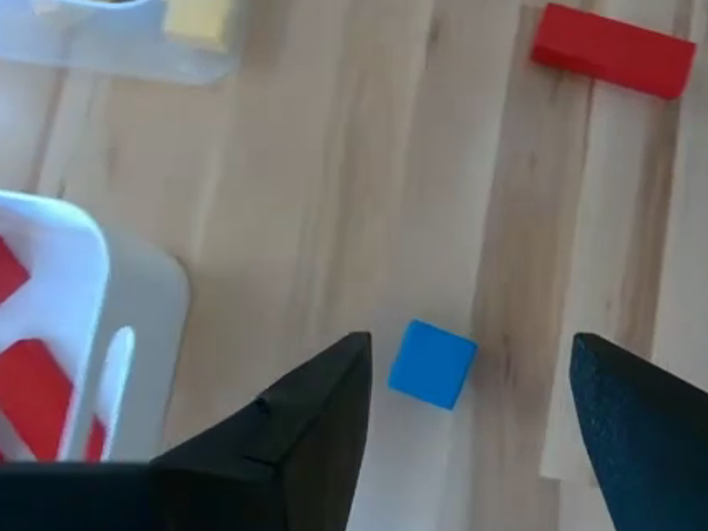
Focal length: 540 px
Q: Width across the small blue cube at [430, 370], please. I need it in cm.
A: 2.9
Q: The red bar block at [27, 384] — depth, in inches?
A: 9.4
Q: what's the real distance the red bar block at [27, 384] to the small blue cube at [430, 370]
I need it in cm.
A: 18.2
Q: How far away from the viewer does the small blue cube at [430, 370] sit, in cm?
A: 22.8
